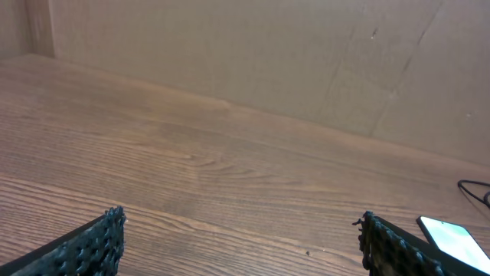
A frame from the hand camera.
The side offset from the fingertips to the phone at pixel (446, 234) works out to 29 cm right.
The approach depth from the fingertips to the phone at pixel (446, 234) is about 19 cm.
